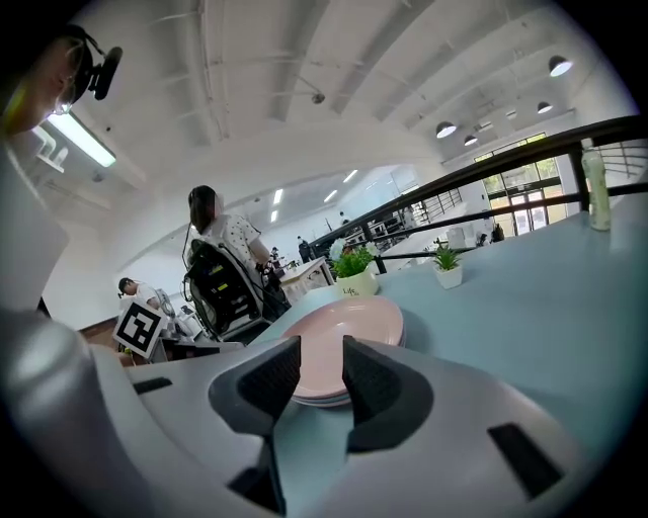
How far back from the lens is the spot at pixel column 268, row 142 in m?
2.27m.

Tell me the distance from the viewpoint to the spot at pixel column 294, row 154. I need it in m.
2.47m.

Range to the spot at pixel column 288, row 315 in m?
0.56m.

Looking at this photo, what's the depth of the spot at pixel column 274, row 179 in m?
2.37m.

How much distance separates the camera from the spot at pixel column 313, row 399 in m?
0.15m.

